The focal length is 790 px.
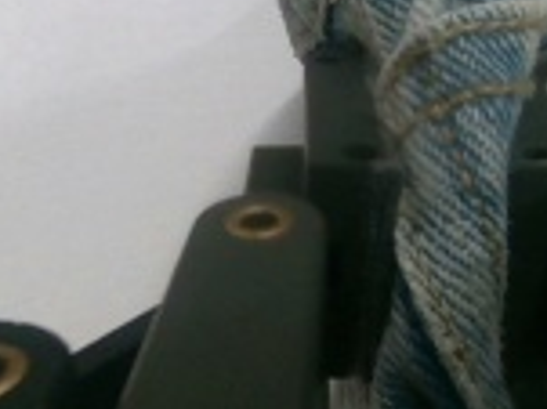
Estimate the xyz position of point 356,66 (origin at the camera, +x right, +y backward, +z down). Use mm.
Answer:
(11, -104, -18)

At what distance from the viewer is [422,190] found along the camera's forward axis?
87 mm

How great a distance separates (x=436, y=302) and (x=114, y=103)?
0.714 feet

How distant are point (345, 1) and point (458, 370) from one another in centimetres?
4.9

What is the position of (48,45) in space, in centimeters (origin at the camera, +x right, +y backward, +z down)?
(-8.0, -29.3, -5.8)

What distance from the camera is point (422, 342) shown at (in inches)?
3.51

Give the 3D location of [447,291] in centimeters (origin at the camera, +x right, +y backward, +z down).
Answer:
(1.9, -8.6, 1.0)

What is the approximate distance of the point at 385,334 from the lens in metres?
0.091

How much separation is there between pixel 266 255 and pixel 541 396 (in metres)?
0.038

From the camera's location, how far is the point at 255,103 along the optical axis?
0.297m

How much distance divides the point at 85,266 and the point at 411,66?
0.600 feet

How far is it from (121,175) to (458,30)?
19.6 centimetres

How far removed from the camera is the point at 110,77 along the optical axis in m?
0.291

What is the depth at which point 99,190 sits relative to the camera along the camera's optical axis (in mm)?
267

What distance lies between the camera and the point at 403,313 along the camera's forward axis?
0.089 metres

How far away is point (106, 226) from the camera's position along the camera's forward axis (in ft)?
0.856

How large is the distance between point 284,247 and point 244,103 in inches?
8.76

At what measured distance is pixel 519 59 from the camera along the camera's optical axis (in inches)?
3.52
